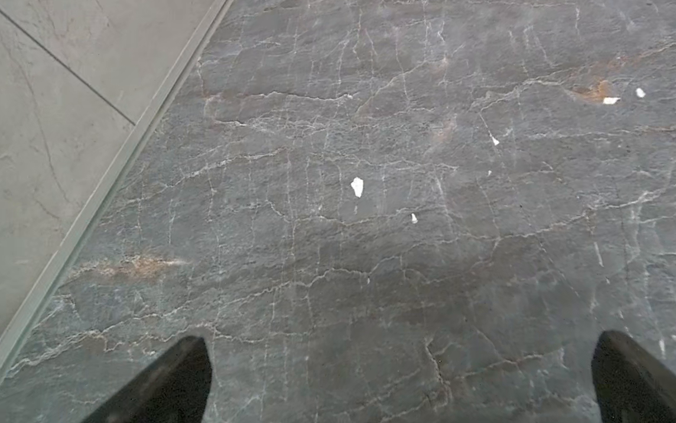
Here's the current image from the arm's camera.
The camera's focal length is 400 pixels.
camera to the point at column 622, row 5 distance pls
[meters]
0.186
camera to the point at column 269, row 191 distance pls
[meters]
0.219
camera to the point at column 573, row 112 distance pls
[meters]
0.173
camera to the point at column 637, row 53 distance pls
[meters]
0.172
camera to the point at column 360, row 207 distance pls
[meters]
0.195
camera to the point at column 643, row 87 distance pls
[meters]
0.164
